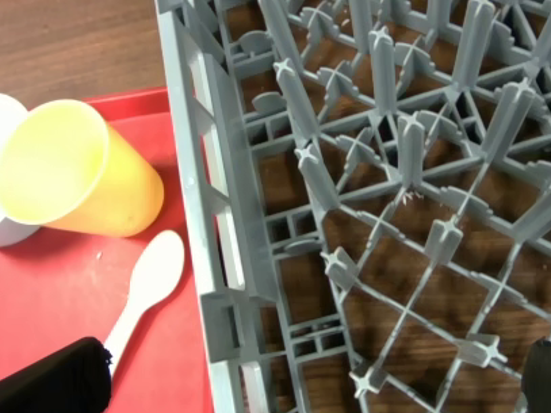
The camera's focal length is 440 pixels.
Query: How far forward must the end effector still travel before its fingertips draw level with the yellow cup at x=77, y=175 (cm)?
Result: Roughly 20.8 cm.
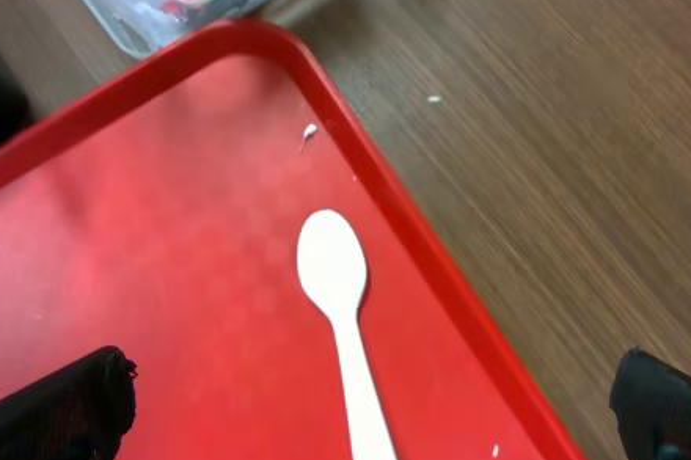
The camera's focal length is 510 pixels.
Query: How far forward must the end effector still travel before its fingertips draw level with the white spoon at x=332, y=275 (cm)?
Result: Roughly 14.6 cm.
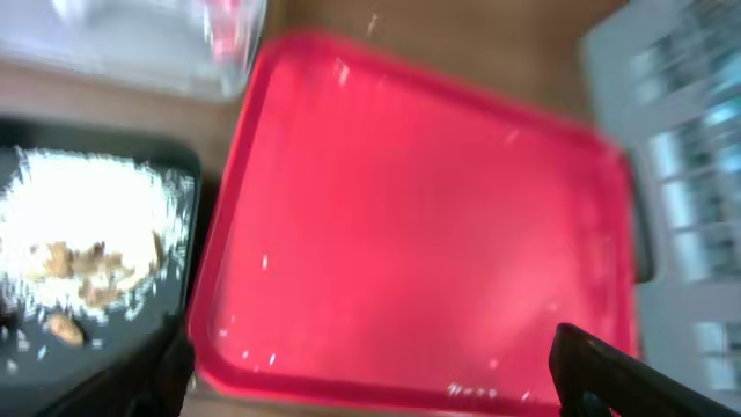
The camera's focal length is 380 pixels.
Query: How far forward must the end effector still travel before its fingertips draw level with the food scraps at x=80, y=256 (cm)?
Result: Roughly 13.1 cm.
